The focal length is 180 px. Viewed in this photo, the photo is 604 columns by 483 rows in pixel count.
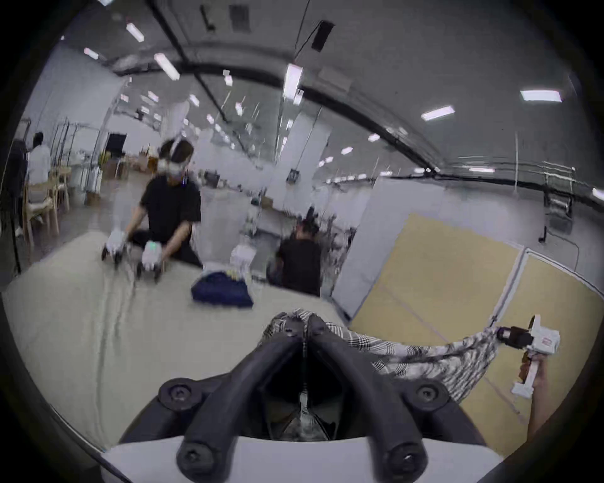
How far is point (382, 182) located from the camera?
2062 millimetres

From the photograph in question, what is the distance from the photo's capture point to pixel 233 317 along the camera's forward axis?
2.635 ft

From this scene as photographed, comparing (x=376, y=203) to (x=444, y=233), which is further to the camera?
(x=376, y=203)

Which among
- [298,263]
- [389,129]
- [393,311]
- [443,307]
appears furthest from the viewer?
[389,129]

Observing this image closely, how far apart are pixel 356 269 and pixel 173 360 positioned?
2.069 meters

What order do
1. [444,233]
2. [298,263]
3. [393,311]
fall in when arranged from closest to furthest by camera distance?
[444,233]
[393,311]
[298,263]

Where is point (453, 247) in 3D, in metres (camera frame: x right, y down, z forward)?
(0.985, 0.037, 0.890)

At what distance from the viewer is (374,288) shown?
1411 millimetres

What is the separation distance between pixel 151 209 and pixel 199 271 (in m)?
0.611

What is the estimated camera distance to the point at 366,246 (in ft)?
6.852

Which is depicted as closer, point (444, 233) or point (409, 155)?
point (444, 233)

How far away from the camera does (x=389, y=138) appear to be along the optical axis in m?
3.874

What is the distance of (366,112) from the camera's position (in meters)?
3.609

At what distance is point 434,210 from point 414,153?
4054 millimetres

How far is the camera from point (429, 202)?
1429 mm

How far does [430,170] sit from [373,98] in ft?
9.632

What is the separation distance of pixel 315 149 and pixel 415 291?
427.8cm

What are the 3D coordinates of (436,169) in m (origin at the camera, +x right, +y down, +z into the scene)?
(4.389, -2.386, 4.460)

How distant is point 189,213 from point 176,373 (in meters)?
1.018

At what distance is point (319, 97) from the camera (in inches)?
128.93

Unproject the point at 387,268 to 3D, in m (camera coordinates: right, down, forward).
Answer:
(0.703, 0.222, 1.359)

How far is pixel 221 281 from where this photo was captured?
961 millimetres

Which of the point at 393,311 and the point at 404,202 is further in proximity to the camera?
the point at 404,202
